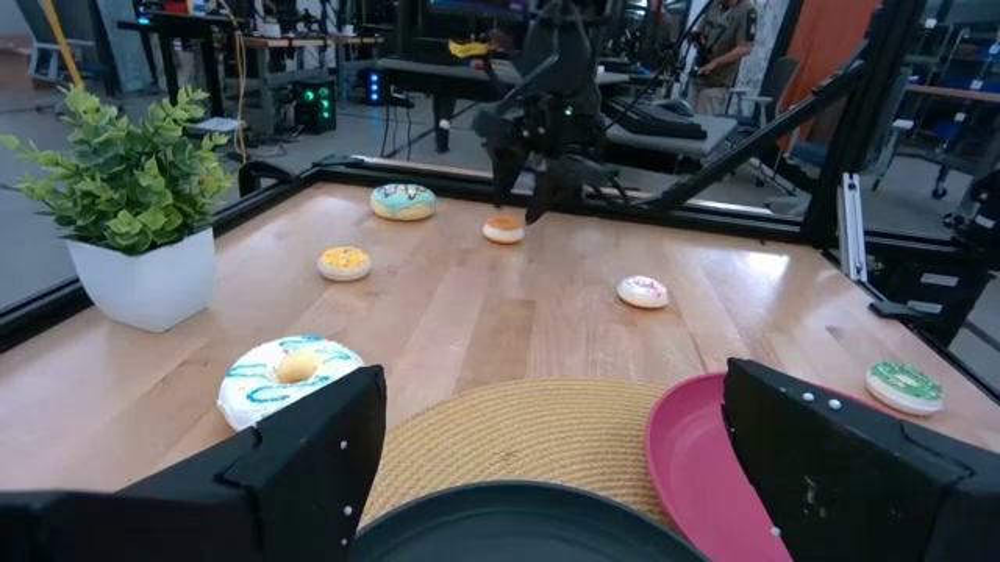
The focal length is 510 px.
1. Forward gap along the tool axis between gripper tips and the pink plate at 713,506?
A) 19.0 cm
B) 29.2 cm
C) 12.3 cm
C
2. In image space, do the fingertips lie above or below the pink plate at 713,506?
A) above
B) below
A
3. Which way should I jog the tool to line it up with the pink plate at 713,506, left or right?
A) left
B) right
B
